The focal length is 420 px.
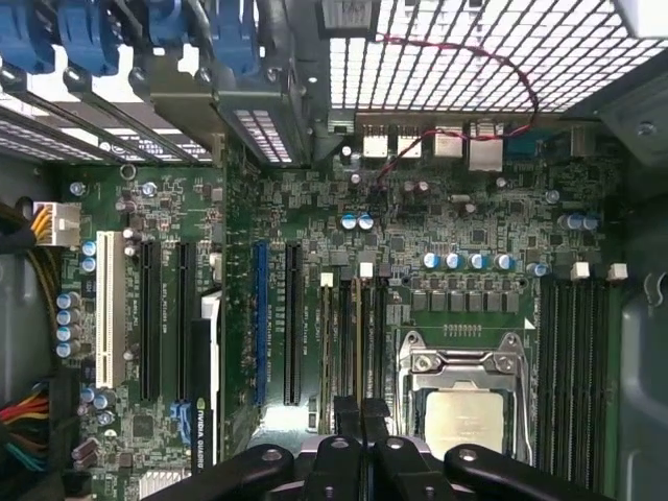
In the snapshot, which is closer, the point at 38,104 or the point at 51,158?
the point at 38,104

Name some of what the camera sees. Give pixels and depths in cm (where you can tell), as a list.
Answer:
- motherboard (470,209): 22.3 cm
- white latch (366,269): 21.6 cm
- red wire (454,46)
- processor socket (470,412): 22.8 cm

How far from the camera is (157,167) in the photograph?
23.6 cm

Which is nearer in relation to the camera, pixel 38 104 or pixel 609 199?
pixel 38 104

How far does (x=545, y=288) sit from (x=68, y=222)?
26.5cm

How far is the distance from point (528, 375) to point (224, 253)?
18.4 cm

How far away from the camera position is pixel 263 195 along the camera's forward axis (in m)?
0.24

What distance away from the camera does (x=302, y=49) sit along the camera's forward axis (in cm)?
13.0

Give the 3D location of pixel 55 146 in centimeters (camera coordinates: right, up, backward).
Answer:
(-13.3, 5.3, -19.7)

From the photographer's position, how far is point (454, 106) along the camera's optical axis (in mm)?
192

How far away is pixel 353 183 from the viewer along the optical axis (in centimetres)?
22.7

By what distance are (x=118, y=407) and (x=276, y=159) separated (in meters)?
0.17

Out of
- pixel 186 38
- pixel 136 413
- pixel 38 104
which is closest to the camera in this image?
pixel 186 38

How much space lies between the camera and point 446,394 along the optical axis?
22.9cm

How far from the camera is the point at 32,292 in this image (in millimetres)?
224

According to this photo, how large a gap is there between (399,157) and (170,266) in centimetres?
14.2

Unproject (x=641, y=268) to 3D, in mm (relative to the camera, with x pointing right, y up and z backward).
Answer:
(167, -7, -221)

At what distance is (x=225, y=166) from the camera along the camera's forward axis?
16.3 centimetres
